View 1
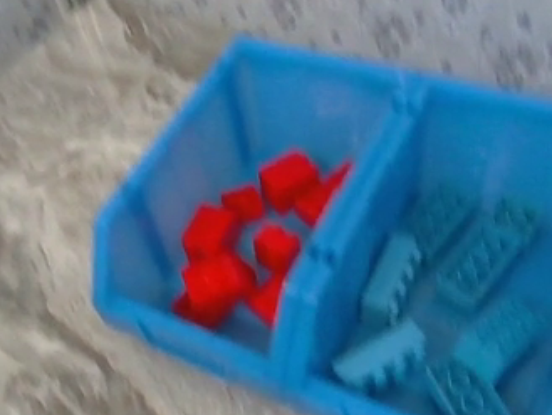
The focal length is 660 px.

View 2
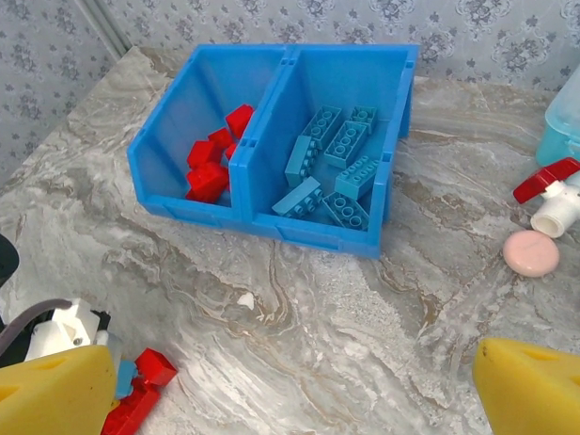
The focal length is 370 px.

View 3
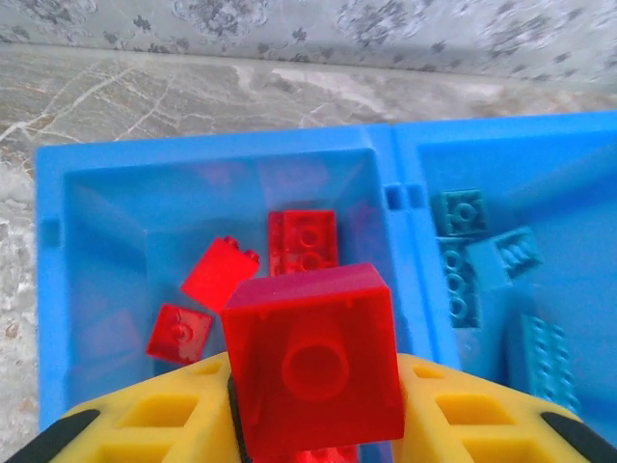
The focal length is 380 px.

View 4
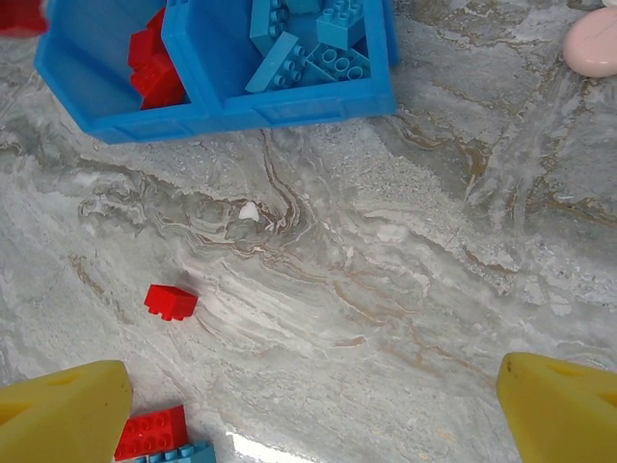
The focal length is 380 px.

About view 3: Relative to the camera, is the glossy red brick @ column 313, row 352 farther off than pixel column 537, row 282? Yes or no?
no
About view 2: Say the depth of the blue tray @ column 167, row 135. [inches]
19
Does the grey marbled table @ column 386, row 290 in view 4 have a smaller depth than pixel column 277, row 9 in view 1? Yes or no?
yes
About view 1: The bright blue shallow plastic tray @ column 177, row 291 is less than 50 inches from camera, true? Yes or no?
yes
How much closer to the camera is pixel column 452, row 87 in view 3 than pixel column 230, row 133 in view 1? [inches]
9
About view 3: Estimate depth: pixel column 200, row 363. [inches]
3
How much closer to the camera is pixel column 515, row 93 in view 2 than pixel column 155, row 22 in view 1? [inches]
11
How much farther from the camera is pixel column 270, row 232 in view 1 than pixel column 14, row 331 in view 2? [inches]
9
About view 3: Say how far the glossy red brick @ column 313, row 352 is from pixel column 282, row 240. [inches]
7
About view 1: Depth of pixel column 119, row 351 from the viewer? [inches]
19
